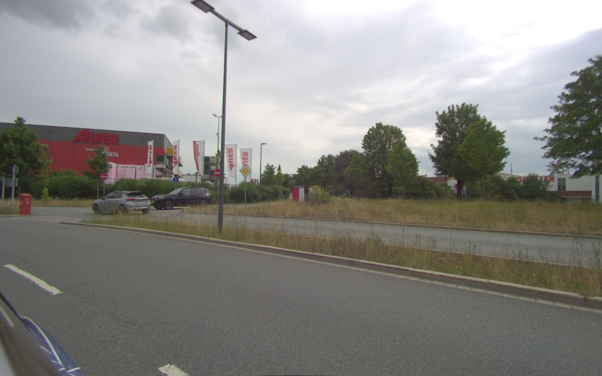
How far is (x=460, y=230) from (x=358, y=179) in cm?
3869

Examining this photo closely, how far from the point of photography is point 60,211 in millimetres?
23199

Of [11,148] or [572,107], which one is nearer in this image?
[572,107]

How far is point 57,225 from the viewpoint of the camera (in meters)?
13.4

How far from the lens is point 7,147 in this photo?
3655 cm

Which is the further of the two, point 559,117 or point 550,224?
point 559,117

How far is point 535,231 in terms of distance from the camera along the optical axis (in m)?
9.77

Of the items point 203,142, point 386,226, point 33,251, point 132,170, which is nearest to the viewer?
point 33,251

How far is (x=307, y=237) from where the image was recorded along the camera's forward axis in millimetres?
10058

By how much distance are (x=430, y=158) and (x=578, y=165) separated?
49.5 feet

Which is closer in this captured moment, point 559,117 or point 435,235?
point 435,235

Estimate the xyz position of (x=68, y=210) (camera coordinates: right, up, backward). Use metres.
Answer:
(-18.15, -1.79, -24.91)

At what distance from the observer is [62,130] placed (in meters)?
52.2

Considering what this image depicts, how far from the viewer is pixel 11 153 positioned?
120 feet

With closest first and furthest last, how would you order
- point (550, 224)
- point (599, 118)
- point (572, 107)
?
point (550, 224)
point (599, 118)
point (572, 107)

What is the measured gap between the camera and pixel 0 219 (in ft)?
53.7

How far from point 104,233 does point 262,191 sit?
99.8 ft

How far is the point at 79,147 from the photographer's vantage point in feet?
173

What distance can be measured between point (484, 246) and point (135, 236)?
10.0m

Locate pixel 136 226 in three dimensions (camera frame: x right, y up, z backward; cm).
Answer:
(-611, -148, -1197)

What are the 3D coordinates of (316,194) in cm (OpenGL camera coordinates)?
(167, -57, -2591)

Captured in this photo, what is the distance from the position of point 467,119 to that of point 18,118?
54.6m

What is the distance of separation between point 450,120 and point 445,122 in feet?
2.62
